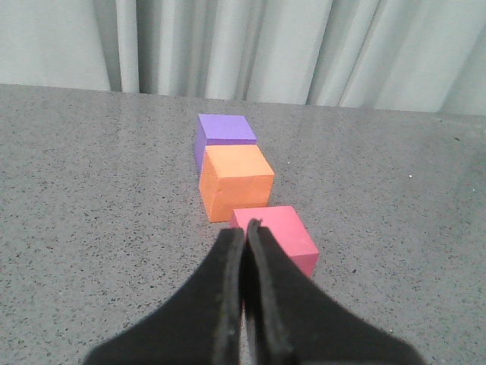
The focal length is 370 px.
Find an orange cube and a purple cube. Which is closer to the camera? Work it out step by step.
Orange cube: at (237, 174), depth ≈ 37.1 cm
Purple cube: at (216, 128), depth ≈ 44.3 cm
Comparison: 37.1 < 44.3
Closer to the camera: orange cube
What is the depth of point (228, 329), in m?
0.068
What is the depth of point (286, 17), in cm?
62.0
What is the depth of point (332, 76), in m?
0.689
